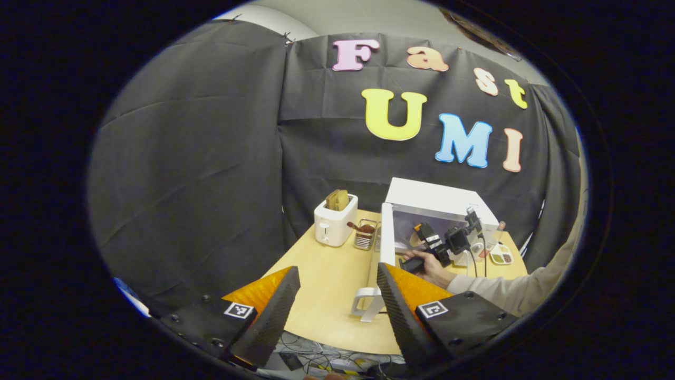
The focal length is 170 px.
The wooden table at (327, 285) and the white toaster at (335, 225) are 25.6 cm apart.
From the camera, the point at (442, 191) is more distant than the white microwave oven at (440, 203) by 11.1 cm.
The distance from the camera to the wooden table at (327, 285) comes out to 49.0 cm.
